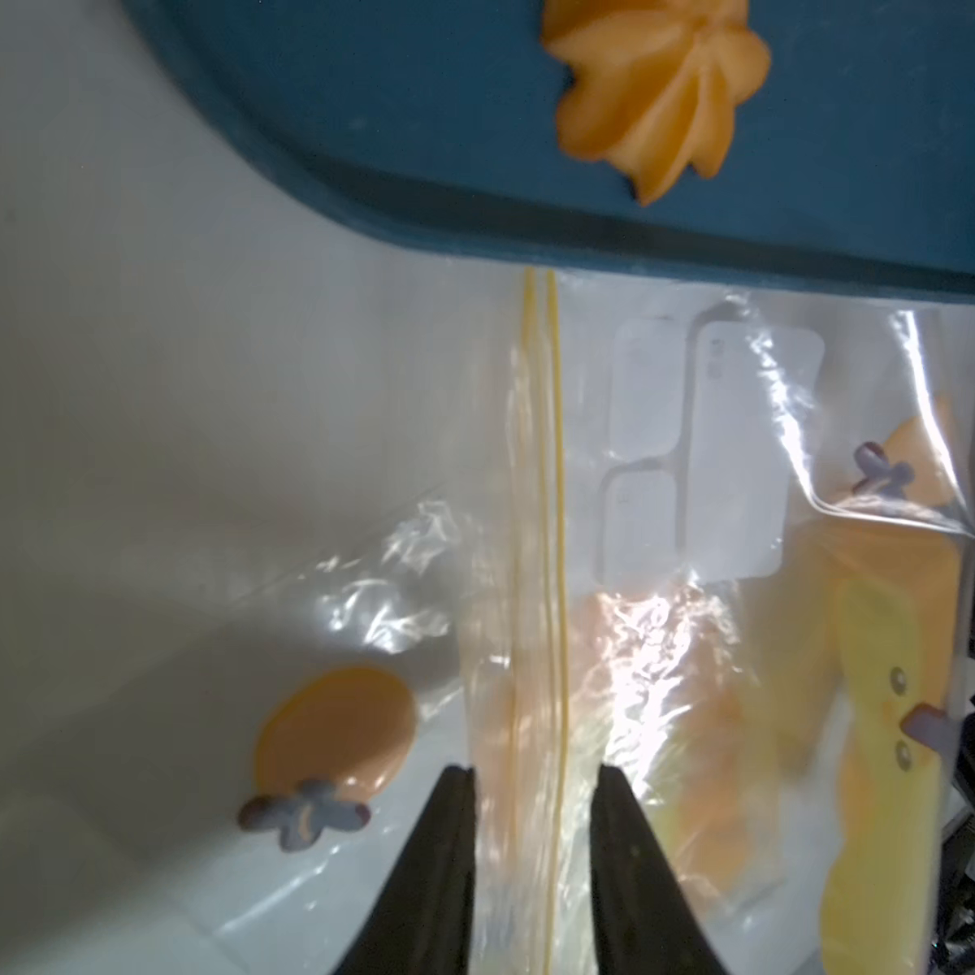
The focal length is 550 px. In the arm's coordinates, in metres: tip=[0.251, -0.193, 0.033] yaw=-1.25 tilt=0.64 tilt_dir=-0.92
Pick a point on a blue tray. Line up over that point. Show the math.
Blue tray: at (383, 103)
Going straight down, the gripper lands at: (474, 720)
Gap right in the image ≈ -0.014 m
Gap up in the image ≈ 0.101 m
Image right, in the arm's axes = (cos(yaw), sin(yaw)) = (cos(-1.25), sin(-1.25)) = (0.315, -0.949)
Image up, in the arm's axes = (-sin(yaw), cos(yaw)) = (0.949, 0.315)
Move = gap right · image right + gap up · image up = -0.014 · (0.315, -0.949) + 0.101 · (0.949, 0.315) = (0.091, 0.045) m
New position = tip + move = (0.251, -0.193) + (0.091, 0.045) = (0.342, -0.148) m
Distance to move = √(0.091² + 0.045²) = 0.102 m
Lined up to begin with (within 0.02 m)? 0.102 ≥ 0.02, so no
